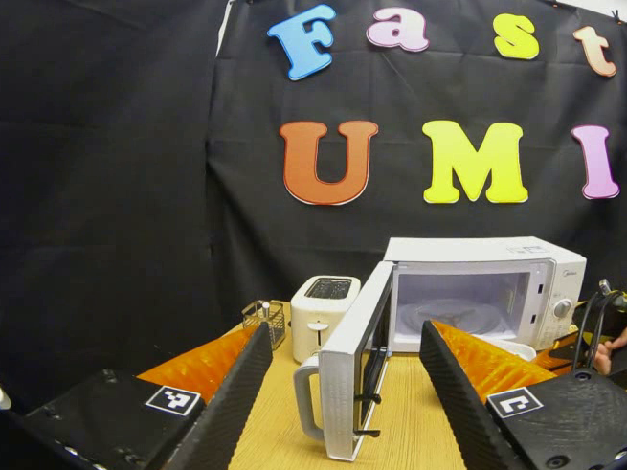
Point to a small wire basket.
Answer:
[264,313]

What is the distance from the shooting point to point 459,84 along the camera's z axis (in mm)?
795

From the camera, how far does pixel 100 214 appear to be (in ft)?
2.133

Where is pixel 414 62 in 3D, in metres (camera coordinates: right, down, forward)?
(0.318, -0.641, 0.817)

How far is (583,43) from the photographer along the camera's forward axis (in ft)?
1.933

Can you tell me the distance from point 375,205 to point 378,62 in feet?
1.788

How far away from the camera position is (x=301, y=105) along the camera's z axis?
907 mm

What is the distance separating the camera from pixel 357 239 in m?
0.906

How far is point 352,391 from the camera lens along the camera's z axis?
0.227 metres

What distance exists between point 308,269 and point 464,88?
32.84 inches

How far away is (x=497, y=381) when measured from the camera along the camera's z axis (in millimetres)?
84

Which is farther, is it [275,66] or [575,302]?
[275,66]

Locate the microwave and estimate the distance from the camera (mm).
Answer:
[485, 287], 611 mm

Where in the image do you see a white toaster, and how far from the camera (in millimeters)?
(324, 313), 501 millimeters

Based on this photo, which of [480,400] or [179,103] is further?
[179,103]

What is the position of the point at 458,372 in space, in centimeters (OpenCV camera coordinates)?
(5.1, 6.1, 9.6)

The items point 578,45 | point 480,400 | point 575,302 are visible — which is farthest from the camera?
point 578,45

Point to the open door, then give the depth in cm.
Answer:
[353,369], 22.5 cm

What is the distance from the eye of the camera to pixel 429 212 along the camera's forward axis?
865mm

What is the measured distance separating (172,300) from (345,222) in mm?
596

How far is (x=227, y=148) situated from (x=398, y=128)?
54.8 centimetres
